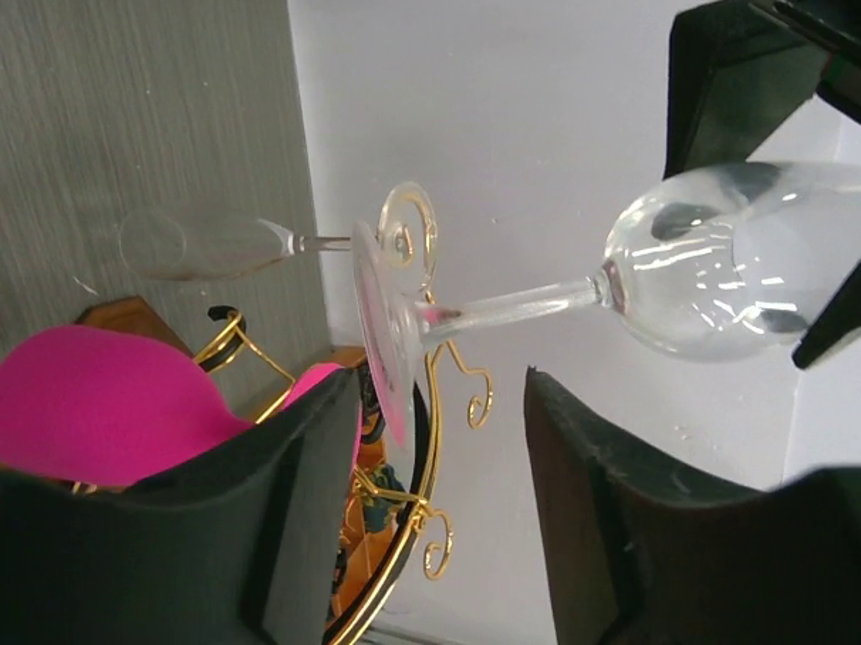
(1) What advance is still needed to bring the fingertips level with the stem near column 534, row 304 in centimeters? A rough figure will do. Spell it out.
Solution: four centimetres
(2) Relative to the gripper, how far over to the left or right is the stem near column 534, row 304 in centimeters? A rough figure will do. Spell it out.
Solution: right by three centimetres
